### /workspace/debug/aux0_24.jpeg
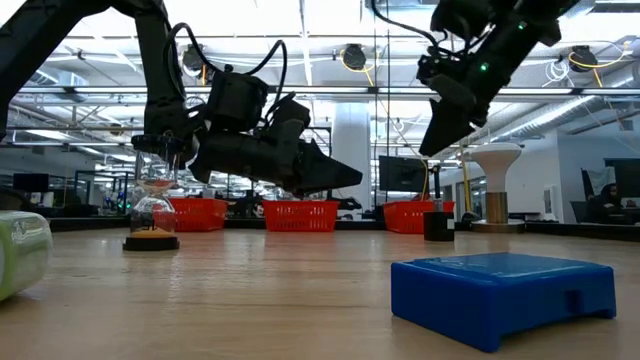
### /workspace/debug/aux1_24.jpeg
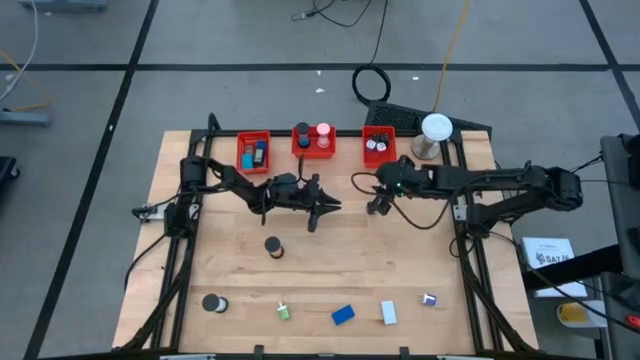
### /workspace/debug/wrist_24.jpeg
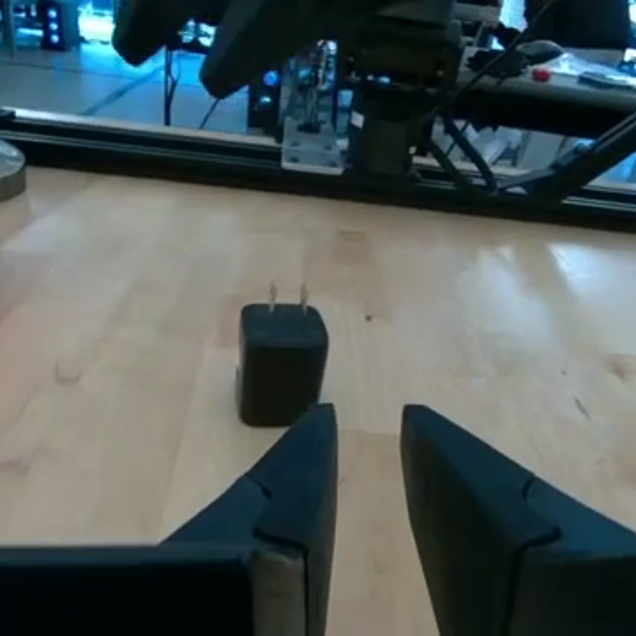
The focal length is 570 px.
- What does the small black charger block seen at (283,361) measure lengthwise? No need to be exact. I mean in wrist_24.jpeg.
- Approximately 2 inches
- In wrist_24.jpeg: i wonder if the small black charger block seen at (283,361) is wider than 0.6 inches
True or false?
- True
